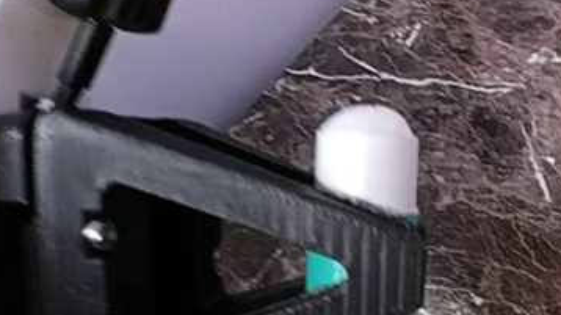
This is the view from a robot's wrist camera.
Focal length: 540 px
Operator: Which way, left or right, is the correct direction to pan the camera to centre the white cap @ <365, 144>?
A. right B. left
Robot: A
Operator: If the camera had to face away from the white cap @ <365, 144>, which way would it rotate, right or left?
A. left B. right
Robot: A
